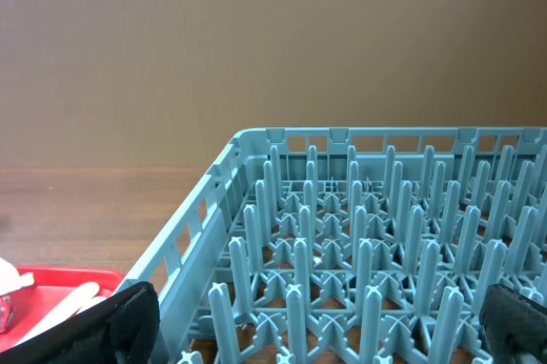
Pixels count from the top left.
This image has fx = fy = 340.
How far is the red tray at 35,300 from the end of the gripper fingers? about 383 mm
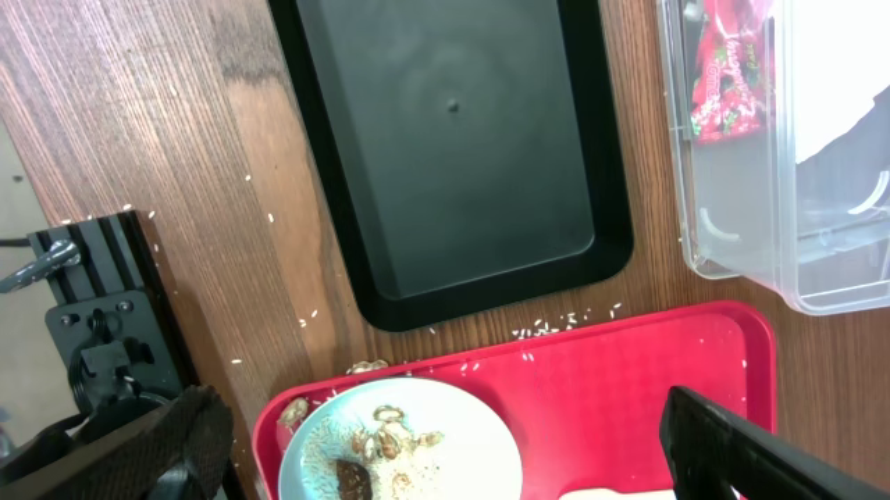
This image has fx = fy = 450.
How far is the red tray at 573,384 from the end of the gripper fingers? about 293 mm
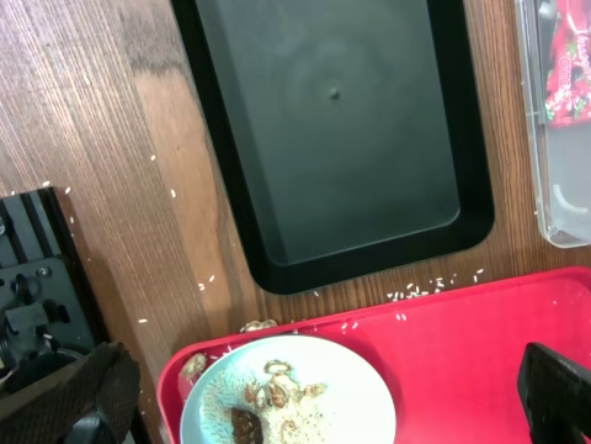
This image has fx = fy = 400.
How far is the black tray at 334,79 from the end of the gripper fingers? about 257 mm
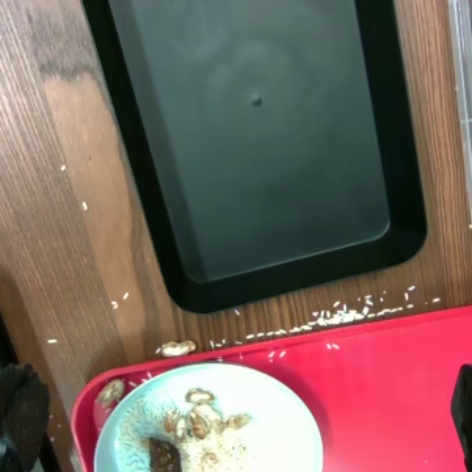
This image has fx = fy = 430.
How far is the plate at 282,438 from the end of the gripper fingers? about 298 mm
